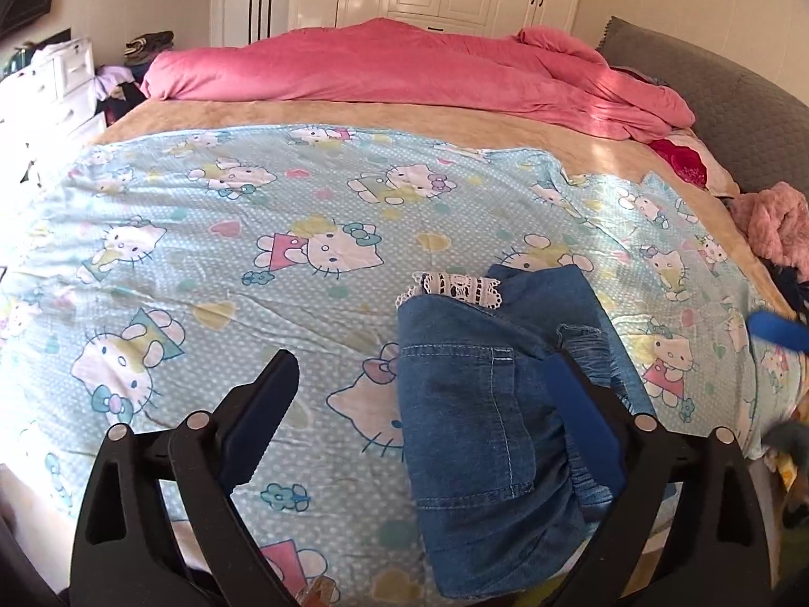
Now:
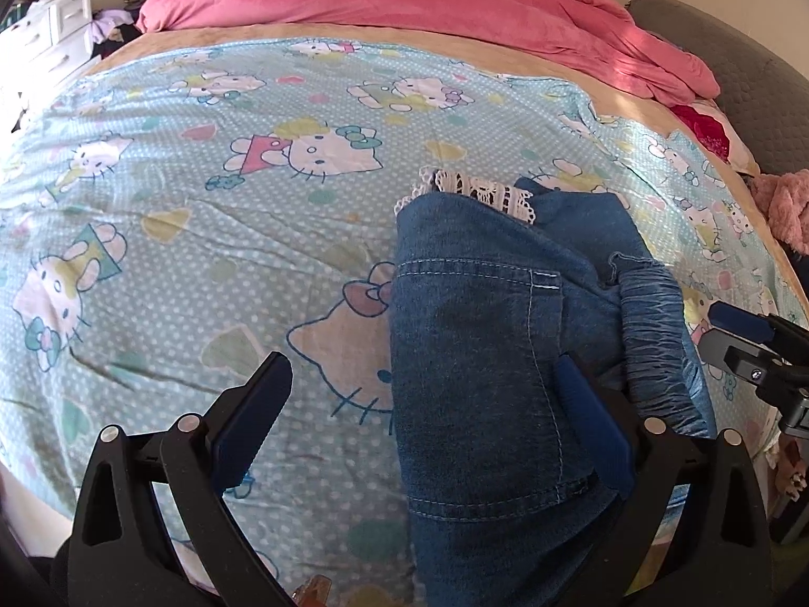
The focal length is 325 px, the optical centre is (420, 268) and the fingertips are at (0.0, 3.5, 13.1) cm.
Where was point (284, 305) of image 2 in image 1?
[321, 378]
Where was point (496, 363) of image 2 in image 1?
[467, 412]
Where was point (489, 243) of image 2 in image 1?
[463, 331]
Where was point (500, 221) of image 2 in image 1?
[471, 313]
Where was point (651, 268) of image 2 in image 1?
[588, 335]
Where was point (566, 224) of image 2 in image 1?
[529, 300]
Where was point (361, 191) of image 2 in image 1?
[368, 285]
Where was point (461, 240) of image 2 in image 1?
[443, 330]
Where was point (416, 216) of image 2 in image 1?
[412, 313]
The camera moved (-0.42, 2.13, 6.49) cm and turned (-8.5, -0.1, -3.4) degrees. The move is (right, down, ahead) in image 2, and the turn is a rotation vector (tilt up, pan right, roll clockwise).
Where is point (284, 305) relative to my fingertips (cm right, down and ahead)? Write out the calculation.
Match in image 1: (321, 378)
Lens distortion: small
Corrected for the turn = (321, 378) rotated by (8.5, 0.1, 3.4) degrees = (320, 321)
Disparity in x = 320 − 284 = 36 px
Pixels from centre = 320 − 420 = -100 px
Depth = (focal length × move right − pixels from centre × move ahead) ÷ disparity = (325 × (-0.42) − (-100) × 6.49) ÷ 36 = (-136.5 − (-649)) ÷ 36 = 512.5 ÷ 36 = 14.2 cm
Right of the camera ≈ -6.3 cm
Down from the camera ≈ 1.7 cm
From the fingertips = (right, down, depth) − fingertips = (-6.3, 1.7, 14.2) − (0.0, 3.5, 13.1) = (-6.3, -1.8, 1.1) cm
Would the fingertips close on that exact spot? no
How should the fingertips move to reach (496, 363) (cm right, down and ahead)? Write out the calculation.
Match in image 1: (467, 412)
Lens distortion: small
Corrected for the turn = (467, 412) rotated by (8.5, 0.1, 3.4) degrees = (458, 360)
Disparity in x = 458 − 496 = -38 px
Pixels from centre = 458 − 420 = 38 px
Depth = (focal length × move right − pixels from centre × move ahead) ÷ disparity = (325 × (-0.42) − 38 × 6.49) ÷ (-38) = (-136.5 − 246.62) ÷ (-38) = -383.12 ÷ (-38) = 10.1 cm
Right of the camera ≈ 2.5 cm
Down from the camera ≈ 3.1 cm
From the fingertips = (right, down, depth) − fingertips = (2.5, 3.1, 10.1) − (0.0, 3.5, 13.1) = (2.5, -0.4, -3.0) cm
Would the fingertips close on that exact spot? maybe
